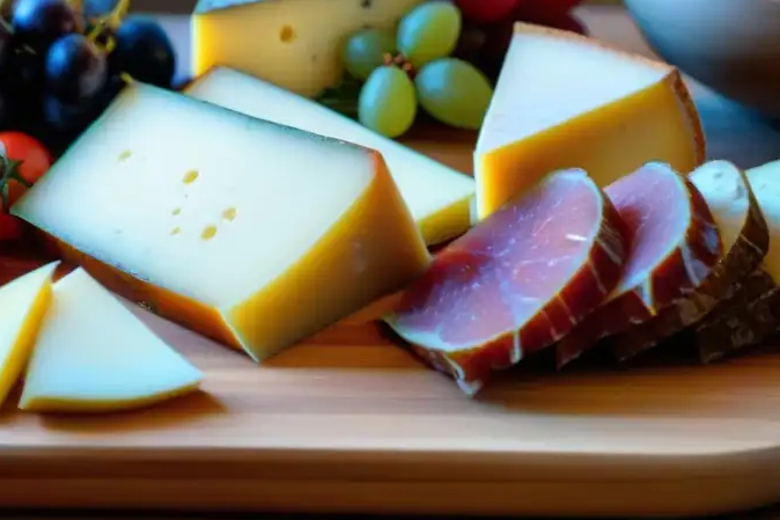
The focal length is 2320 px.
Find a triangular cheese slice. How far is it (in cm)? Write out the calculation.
Location: (404, 163)
Opposite edges: (207, 73), (468, 211)
Size in pixels = √((468 - 207)² + (211 - 73)²) = 295 px
Actual size ≈ 9.1 cm
Distance = focal length × actual size / size in pixels = 2320 × 9.1 / 295 = 71.6 cm
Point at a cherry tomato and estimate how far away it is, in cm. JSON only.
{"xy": [5, 175], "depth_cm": 67.1}
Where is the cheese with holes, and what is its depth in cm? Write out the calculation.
Location: (226, 219)
Opposite edges: (44, 176), (425, 265)
Size in pixels = √((425 - 44)² + (265 - 176)²) = 391 px
Actual size ≈ 10.9 cm
Distance = focal length × actual size / size in pixels = 2320 × 10.9 / 391 = 64.7 cm
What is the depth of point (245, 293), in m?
0.62
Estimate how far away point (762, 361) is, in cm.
61.7
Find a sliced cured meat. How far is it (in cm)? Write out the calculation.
Location: (514, 279)
Opposite edges: (419, 356), (611, 205)
Size in pixels = √((611 - 419)² + (356 - 205)²) = 244 px
Actual size ≈ 6.5 cm
Distance = focal length × actual size / size in pixels = 2320 × 6.5 / 244 = 61.8 cm
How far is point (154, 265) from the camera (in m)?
0.65
